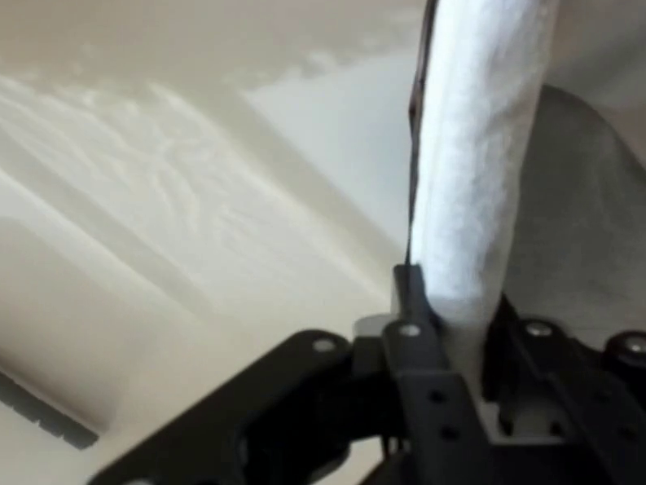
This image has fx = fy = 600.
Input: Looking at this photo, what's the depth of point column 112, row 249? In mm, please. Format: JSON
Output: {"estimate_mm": 249}
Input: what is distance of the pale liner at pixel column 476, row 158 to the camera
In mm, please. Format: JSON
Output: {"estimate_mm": 139}
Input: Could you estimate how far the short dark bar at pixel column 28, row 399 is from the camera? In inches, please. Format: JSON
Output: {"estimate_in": 11.1}
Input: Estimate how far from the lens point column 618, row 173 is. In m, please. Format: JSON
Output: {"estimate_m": 0.225}
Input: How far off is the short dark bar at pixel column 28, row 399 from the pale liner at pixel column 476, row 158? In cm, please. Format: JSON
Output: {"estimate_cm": 24.4}
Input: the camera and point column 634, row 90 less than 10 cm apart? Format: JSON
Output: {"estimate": false}
